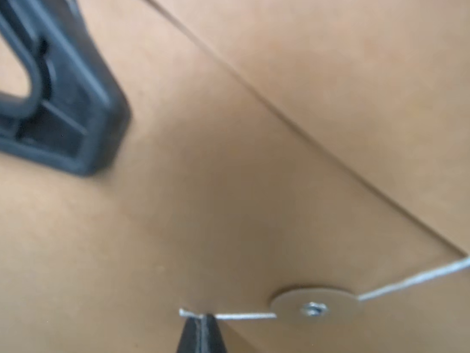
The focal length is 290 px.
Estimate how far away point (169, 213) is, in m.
0.077
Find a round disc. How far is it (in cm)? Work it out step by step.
Pixel: (307, 303)
Edges: (270, 305), (360, 305)
Apparent size = 360 - 270 = 90 px
Actual size: about 2.5 cm
Distance from the camera = focal length * actual size / apparent size = 290 * 2.5 / 90 = 8.1 cm
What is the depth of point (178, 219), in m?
0.077
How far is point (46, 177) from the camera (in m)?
0.075
